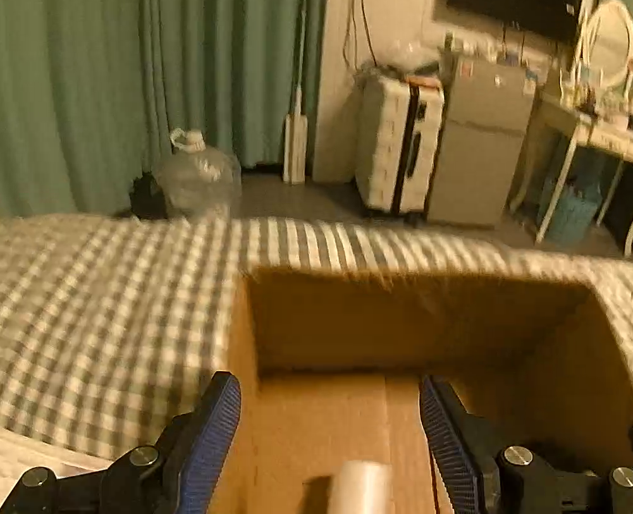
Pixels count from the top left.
the point at (406, 354) range from camera	0.25 metres.
proximity winner the point at (47, 57) vs the point at (496, 60)	The point at (47, 57).
more distant: the point at (391, 39) or the point at (95, 131)	The point at (391, 39).
the point at (14, 349) vs the point at (485, 150) nearer	The point at (14, 349).
